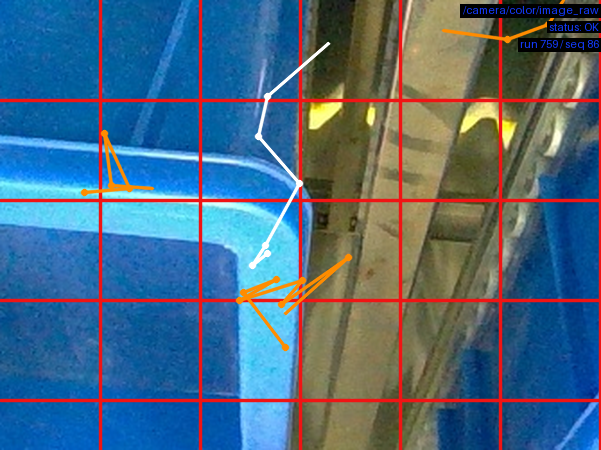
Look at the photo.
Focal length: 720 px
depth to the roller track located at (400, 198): 15 inches.
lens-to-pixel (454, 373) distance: 21 inches.
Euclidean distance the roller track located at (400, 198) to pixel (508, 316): 5 inches.
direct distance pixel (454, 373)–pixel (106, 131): 16 inches.
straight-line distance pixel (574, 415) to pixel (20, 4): 10 inches.
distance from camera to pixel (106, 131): 7 inches.
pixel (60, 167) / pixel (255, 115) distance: 2 inches.
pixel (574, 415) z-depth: 11 inches.
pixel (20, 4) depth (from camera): 9 inches.
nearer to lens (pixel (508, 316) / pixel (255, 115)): Pixel (255, 115).
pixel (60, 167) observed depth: 7 inches.
